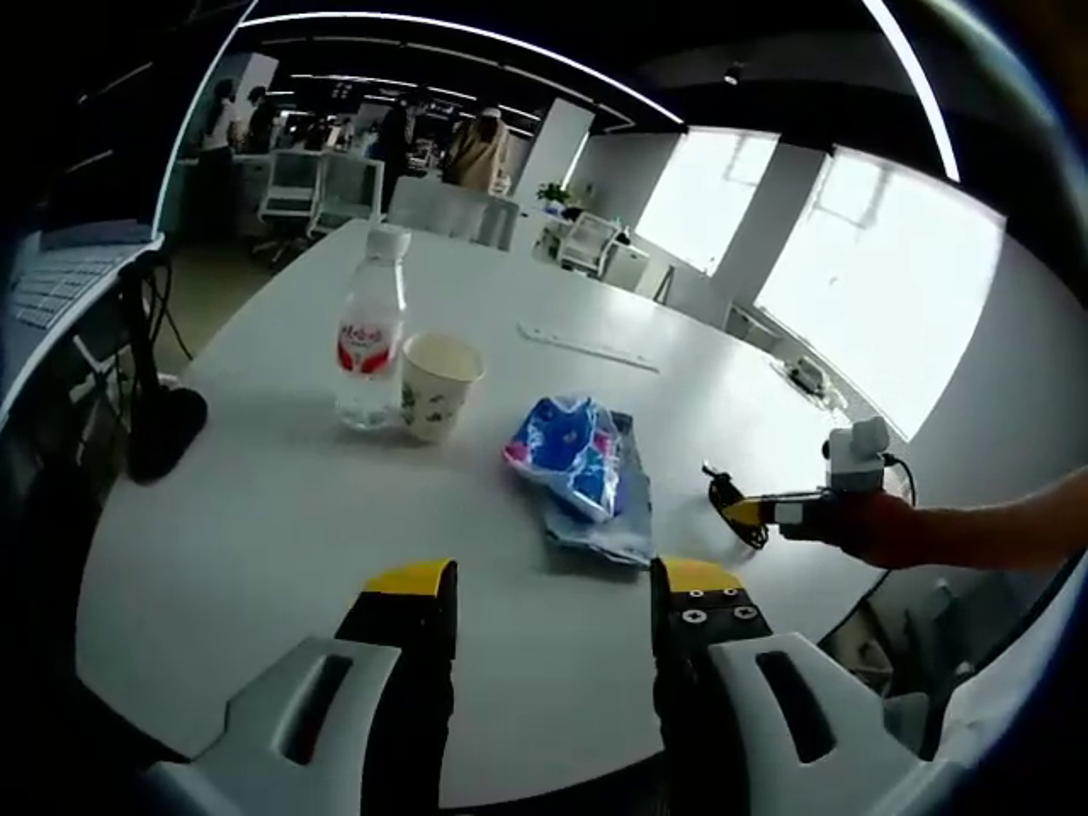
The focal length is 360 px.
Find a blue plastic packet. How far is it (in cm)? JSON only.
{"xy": [565, 449], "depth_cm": 33.8}
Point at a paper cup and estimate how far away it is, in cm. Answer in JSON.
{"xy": [429, 390], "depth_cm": 27.3}
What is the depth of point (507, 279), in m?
0.798
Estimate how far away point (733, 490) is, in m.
0.389
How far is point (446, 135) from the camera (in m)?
2.466
